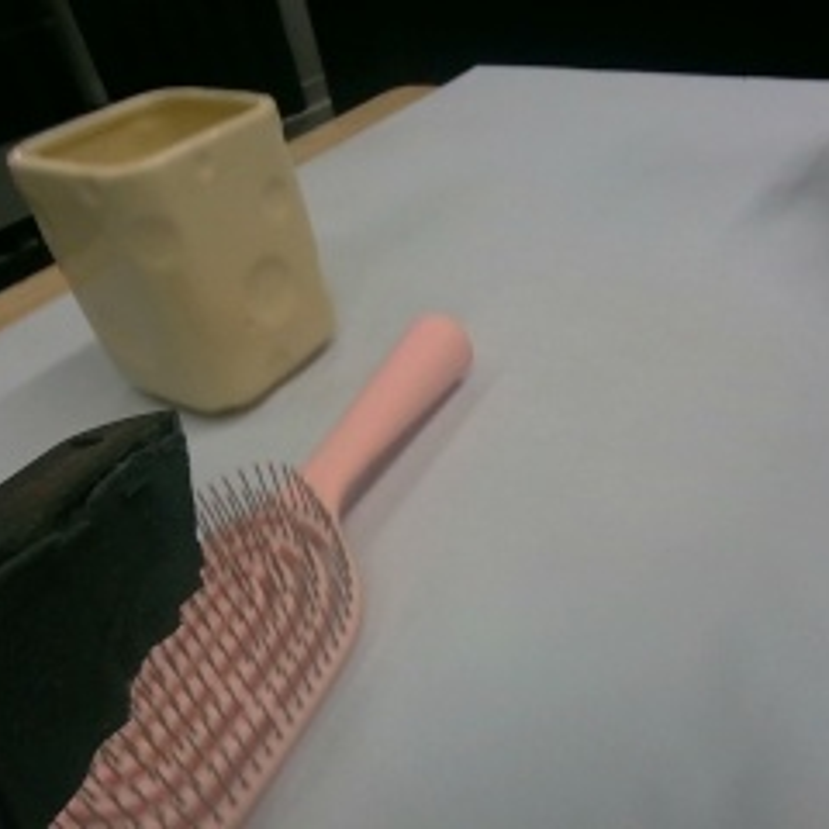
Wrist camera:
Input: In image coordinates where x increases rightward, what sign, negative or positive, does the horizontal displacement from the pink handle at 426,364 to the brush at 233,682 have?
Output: Negative.
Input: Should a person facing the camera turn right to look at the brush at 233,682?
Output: Yes.
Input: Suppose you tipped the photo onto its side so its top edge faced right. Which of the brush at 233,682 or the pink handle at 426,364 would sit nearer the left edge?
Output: The brush.
